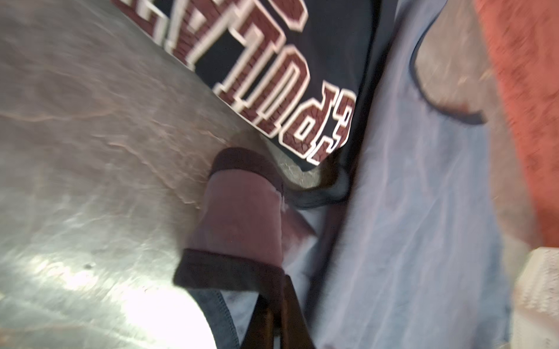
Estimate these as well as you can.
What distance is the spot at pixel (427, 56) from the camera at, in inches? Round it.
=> 9
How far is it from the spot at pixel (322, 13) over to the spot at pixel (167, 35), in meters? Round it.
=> 0.10
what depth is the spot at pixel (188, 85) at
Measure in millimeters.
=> 121
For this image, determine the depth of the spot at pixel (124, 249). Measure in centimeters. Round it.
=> 11
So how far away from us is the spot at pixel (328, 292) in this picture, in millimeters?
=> 163
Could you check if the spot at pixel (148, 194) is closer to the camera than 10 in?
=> yes
